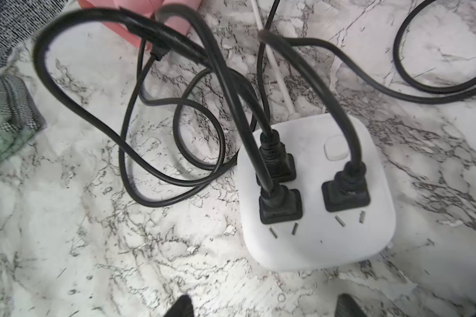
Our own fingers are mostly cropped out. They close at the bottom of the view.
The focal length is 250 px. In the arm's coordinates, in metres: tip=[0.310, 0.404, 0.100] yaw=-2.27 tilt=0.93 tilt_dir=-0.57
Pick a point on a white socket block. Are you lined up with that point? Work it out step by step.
White socket block: pixel (316, 199)
Where the gripper would land if lowered straight down: (288, 308)
Gap right in the image: about 0.024 m
Gap up in the image: about 0.059 m
Image right, in the arm's axes = (cos(yaw), sin(yaw)) = (cos(-2.27), sin(-2.27)) = (-0.644, -0.765)
Image up, in the arm's axes = (-sin(yaw), cos(yaw)) = (0.765, -0.644)
Move = gap right * image right + gap up * image up = 0.024 * (-0.644, -0.765) + 0.059 * (0.765, -0.644) = (0.030, -0.056) m
New position = tip + move = (0.310, 0.404) + (0.030, -0.056) = (0.340, 0.348) m
Length of the move = sqrt(0.030^2 + (-0.056)^2) = 0.064 m
Lined up (within 0.02 m)? 0.064 >= 0.02, so no
